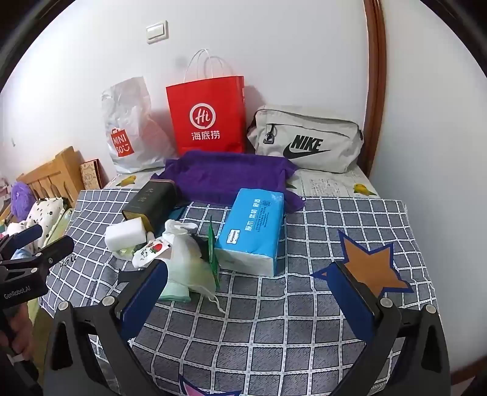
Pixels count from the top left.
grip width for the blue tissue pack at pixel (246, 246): 8.8 cm
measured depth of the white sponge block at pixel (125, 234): 28.6 cm
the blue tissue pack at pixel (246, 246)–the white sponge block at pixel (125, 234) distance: 21.9 cm
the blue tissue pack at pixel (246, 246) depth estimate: 26.2 cm
